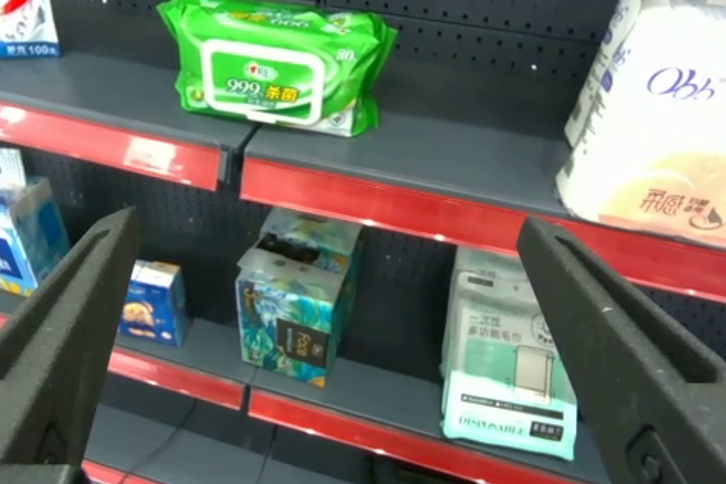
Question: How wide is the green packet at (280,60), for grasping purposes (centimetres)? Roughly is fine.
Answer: 11 cm

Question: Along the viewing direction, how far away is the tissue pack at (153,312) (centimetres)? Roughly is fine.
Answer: 69 cm

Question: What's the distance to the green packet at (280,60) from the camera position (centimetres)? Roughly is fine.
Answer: 44 cm

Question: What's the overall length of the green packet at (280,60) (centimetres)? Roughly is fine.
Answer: 18 cm

